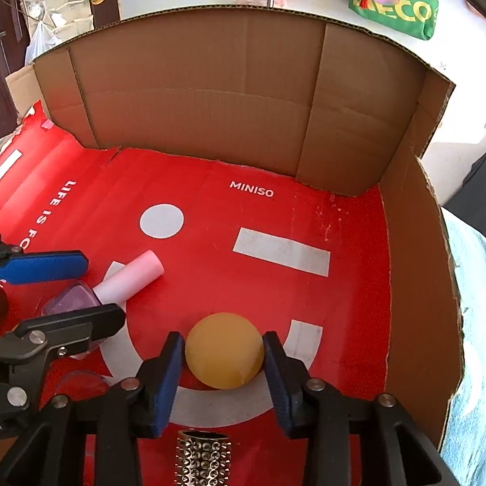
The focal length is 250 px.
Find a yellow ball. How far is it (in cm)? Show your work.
Position in the image: (224, 345)
Edges: (197, 378), (251, 323)
Size in pixels = √((251 − 197)² + (378 − 323)²) = 77 px
Physical size ≈ 3.6 cm
Depth = focal length × physical size ÷ size in pixels = 250 × 3.6 ÷ 77 = 11.7 cm
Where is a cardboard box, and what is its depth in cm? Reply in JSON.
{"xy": [321, 101], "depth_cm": 12.2}
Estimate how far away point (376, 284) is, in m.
0.125
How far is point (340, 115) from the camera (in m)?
0.125
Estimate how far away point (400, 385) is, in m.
0.077
